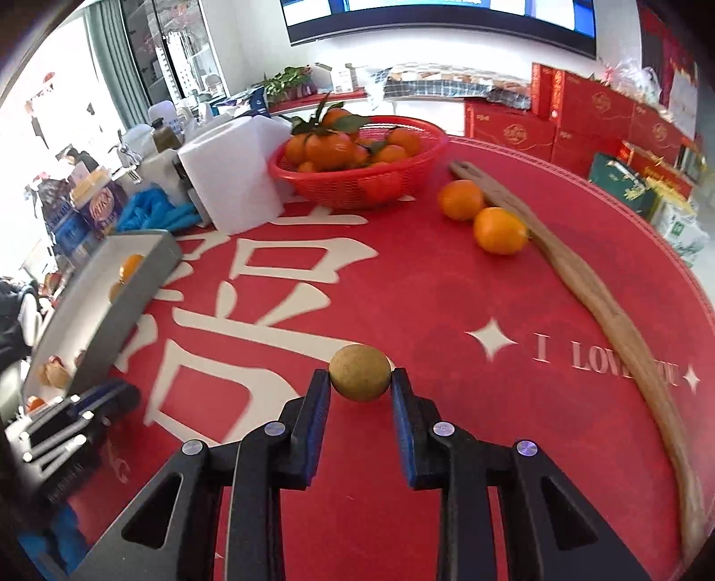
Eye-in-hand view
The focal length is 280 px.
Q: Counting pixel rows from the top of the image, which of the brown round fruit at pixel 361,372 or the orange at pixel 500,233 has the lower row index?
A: The orange.
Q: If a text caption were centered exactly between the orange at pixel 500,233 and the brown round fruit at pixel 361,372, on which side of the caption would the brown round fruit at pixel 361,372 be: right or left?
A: Left.
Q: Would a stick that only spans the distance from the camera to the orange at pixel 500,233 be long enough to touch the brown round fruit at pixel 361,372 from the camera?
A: Yes.
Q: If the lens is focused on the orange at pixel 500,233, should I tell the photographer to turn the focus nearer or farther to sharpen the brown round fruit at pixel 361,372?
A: Nearer.
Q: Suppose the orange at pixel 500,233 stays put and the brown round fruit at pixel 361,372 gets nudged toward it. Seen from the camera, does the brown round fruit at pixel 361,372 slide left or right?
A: Right.
